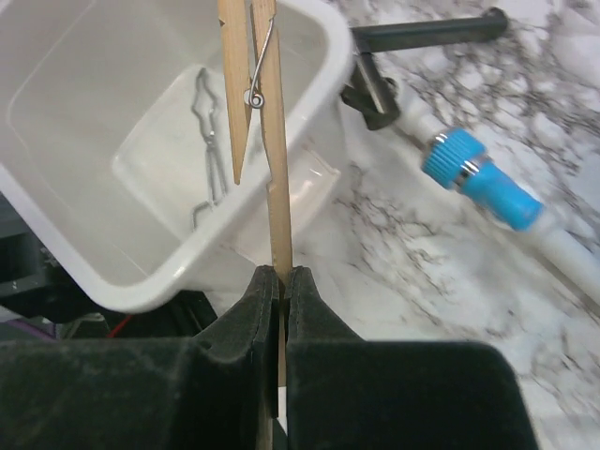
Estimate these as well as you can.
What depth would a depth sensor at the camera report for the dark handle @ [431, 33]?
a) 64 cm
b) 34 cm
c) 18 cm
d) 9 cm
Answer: b)
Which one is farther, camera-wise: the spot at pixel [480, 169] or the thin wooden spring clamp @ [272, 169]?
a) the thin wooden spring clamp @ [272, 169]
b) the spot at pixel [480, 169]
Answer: b)
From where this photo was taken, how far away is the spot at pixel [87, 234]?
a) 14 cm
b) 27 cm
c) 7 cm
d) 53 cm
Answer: b)
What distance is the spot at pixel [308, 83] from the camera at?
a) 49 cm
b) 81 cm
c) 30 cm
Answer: c)
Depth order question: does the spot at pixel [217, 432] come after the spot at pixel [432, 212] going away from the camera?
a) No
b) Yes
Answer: a)
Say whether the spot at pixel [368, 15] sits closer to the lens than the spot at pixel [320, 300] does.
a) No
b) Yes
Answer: a)
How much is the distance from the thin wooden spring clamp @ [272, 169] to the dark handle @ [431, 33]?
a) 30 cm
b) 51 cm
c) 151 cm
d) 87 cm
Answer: a)
